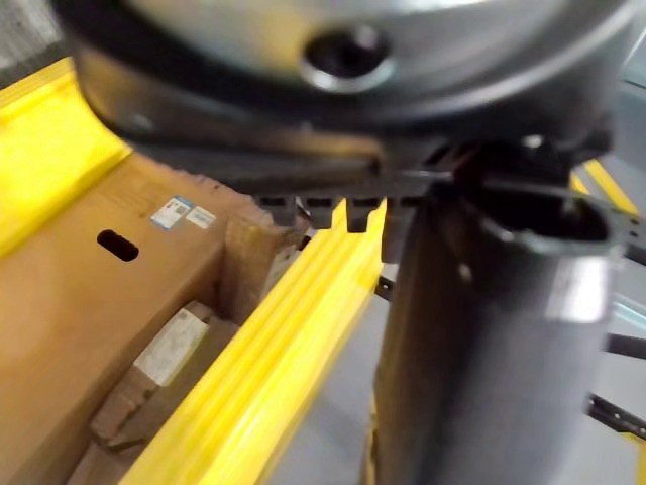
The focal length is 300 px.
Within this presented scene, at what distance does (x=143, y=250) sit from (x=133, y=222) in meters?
0.071

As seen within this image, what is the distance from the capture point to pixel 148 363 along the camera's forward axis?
16.55 inches

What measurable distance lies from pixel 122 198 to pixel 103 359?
30.1 centimetres

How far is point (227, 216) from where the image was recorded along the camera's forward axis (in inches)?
20.50

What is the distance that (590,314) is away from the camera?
0.116 ft

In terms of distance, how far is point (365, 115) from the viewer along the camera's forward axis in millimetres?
42

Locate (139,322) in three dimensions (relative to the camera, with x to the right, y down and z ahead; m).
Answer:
(-0.283, 0.086, 0.426)

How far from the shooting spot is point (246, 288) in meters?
0.525

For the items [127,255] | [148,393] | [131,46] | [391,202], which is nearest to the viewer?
[131,46]

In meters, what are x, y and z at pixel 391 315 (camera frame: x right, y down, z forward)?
(0.011, 0.011, 0.061)

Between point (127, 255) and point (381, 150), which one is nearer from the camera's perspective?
point (381, 150)

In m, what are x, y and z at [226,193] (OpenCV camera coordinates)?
(-0.205, -0.125, 0.546)

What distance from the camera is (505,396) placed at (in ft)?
0.131

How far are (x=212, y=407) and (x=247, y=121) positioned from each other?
0.770ft

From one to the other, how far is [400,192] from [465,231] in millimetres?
26

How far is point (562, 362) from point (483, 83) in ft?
0.121

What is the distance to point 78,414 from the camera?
37.7 centimetres

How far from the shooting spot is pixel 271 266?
500 mm

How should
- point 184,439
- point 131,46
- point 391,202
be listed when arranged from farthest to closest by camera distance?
point 184,439 → point 391,202 → point 131,46

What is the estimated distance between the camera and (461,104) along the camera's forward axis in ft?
0.134

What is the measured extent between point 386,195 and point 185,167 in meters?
0.041

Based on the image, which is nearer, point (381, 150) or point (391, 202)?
point (381, 150)
